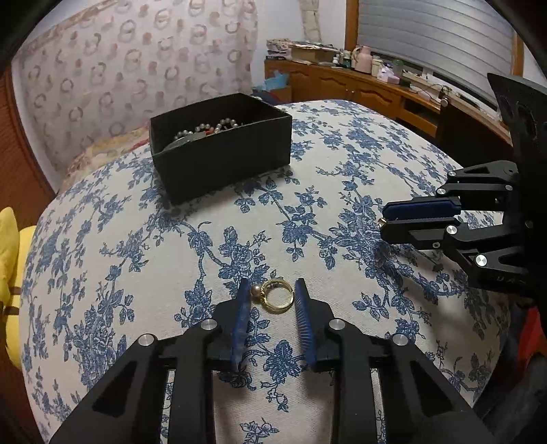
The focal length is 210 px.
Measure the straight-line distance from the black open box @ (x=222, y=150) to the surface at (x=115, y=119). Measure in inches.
78.7 in
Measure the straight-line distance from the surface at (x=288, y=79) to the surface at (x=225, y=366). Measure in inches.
82.6 in
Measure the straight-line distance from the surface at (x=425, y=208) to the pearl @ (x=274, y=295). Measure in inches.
4.7 in
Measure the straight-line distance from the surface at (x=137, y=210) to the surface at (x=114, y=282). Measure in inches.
3.1 in
